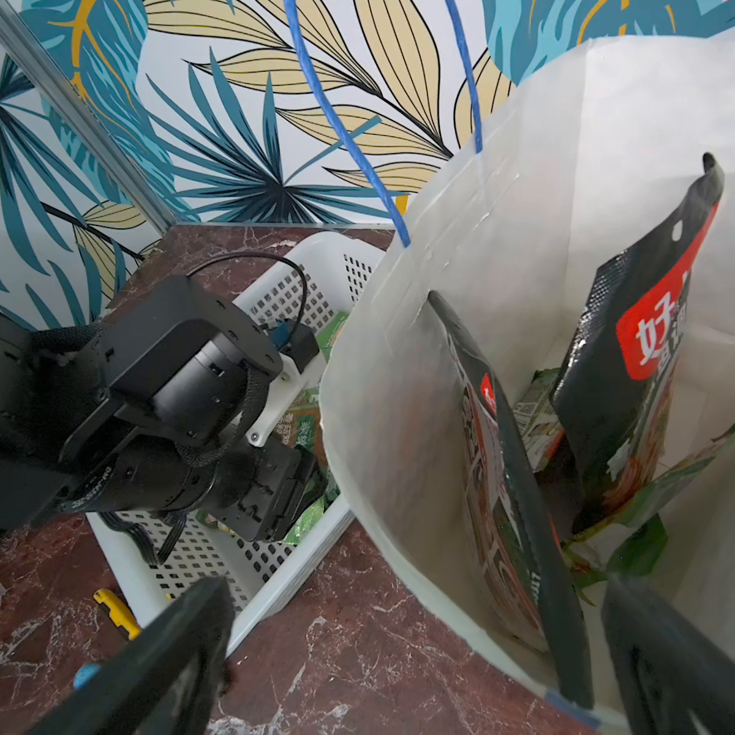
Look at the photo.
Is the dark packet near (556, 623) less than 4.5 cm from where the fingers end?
no
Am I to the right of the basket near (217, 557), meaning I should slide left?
yes
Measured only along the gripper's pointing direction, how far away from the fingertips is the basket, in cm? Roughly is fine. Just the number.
22
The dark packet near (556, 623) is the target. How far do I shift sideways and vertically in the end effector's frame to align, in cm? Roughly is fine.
right: 5, then down: 4
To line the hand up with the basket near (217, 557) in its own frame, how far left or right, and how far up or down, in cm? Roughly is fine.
left: 19, then down: 25
